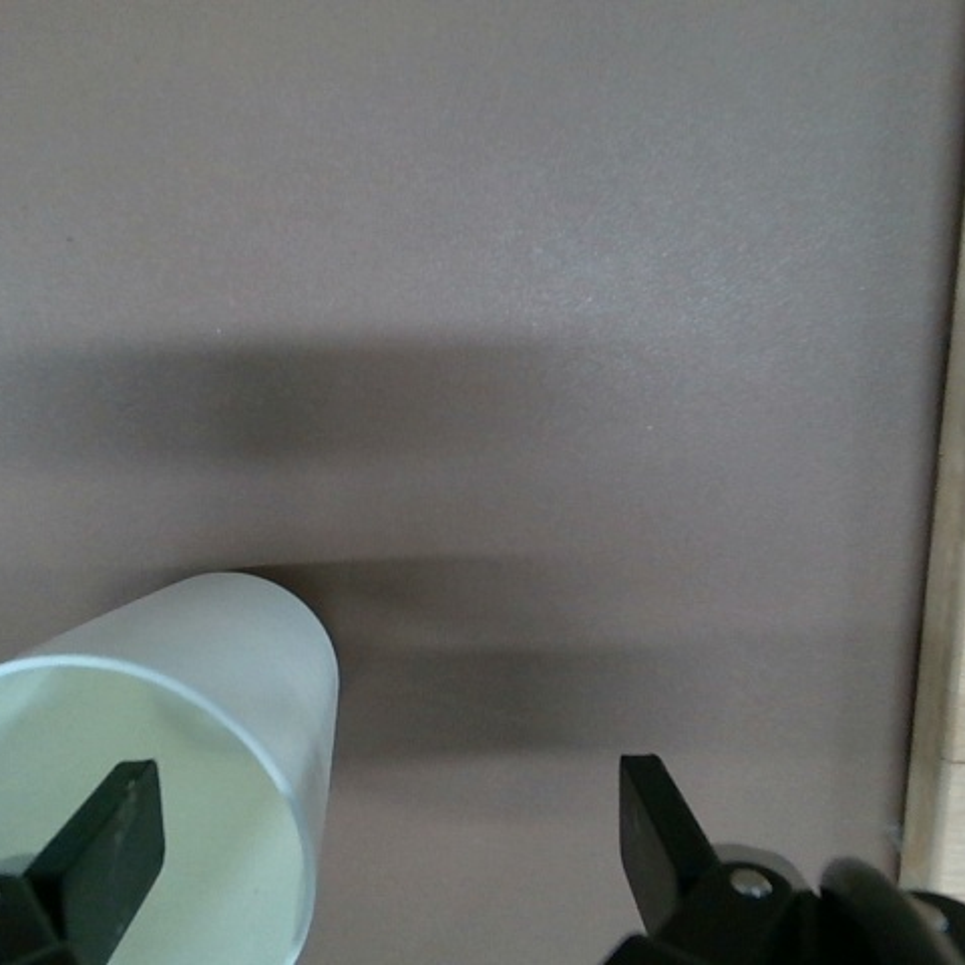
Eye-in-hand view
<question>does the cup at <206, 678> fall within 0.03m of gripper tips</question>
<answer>No.</answer>
